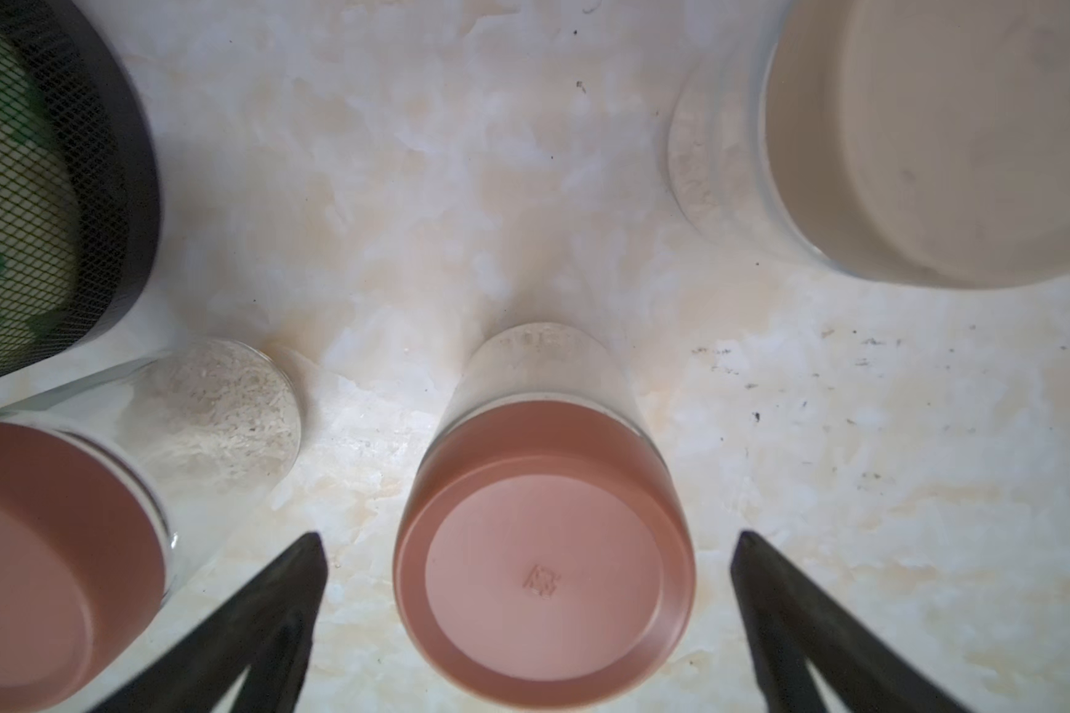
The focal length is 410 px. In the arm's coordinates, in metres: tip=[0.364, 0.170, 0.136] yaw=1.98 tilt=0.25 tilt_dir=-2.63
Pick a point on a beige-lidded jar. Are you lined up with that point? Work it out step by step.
Beige-lidded jar: pixel (949, 120)
Where the gripper would land: (532, 531)
Offset right in the image ≈ 0.081 m
Offset up in the image ≈ 0.090 m
Image right, in the arm's axes = (cos(yaw), sin(yaw)) = (cos(1.98), sin(1.98)) = (-0.398, 0.917)
Image up, in the arm's axes = (-sin(yaw), cos(yaw)) = (-0.917, -0.398)
Move = offset right × image right + offset up × image up = 0.081 × (-0.398, 0.917) + 0.090 × (-0.917, -0.398) = (-0.115, 0.038) m
Target = tip + move = (0.364, 0.170) + (-0.115, 0.038) = (0.249, 0.208) m
Length of the move = √((-0.115)² + 0.038²) = 0.121 m
Lined up (within 0.02 m)? 0.121 ≥ 0.02, so no
